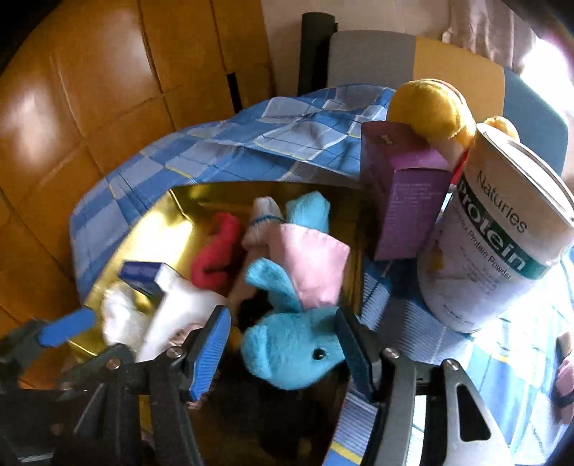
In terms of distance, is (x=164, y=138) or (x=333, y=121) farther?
(x=164, y=138)

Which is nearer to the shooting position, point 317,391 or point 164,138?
point 317,391

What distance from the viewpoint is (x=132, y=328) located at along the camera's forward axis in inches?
6.88

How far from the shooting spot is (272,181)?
0.256 metres

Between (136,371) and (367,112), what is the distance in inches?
23.99

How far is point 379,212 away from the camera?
190 mm

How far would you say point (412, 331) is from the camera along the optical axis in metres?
0.171

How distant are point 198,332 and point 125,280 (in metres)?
0.176

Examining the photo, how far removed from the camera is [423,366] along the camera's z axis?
0.217ft

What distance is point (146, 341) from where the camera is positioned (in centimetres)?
15.8

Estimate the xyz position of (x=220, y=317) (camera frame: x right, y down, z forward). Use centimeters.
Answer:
(-3.1, 3.4, 10.4)

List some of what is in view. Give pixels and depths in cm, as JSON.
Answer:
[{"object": "blue plush toy", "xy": [292, 353], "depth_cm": 11.6}, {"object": "gold tray", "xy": [158, 219], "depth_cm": 28.7}]

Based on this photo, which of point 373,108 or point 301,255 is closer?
point 301,255

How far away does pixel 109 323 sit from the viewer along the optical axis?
6.84 inches

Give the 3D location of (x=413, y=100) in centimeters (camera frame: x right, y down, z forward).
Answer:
(12.1, -13.8, 14.0)

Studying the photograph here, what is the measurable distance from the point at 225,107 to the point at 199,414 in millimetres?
1231

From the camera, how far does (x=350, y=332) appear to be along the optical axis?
9.3cm

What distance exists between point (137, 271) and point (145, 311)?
6.3cm
